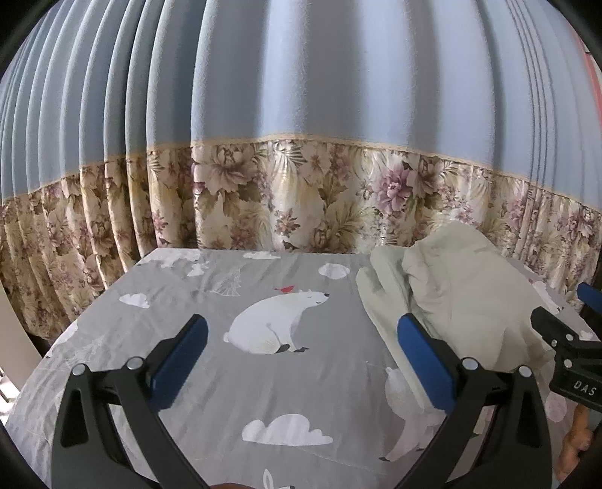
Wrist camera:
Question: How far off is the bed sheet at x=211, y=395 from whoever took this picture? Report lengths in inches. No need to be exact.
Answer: approx. 7 inches

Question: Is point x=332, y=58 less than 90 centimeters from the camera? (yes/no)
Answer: yes

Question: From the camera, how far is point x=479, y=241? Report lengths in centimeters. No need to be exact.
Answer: approx. 30 centimeters

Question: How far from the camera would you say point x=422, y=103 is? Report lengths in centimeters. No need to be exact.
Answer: approx. 42 centimeters

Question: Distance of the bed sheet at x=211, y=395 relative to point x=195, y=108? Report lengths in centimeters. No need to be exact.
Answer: approx. 52 centimeters

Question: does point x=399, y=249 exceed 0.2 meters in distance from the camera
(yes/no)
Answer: yes

